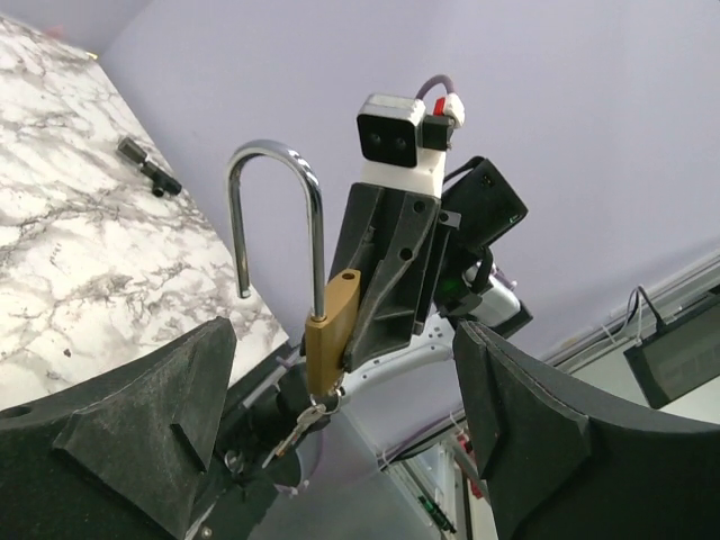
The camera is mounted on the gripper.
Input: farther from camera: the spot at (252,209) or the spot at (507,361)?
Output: The spot at (252,209) is more distant.
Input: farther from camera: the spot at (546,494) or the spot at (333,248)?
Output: The spot at (333,248) is more distant.
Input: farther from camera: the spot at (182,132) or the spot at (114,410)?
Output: The spot at (182,132) is more distant.
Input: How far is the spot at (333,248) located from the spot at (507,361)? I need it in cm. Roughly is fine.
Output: ~80 cm
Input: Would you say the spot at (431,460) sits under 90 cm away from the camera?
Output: No.
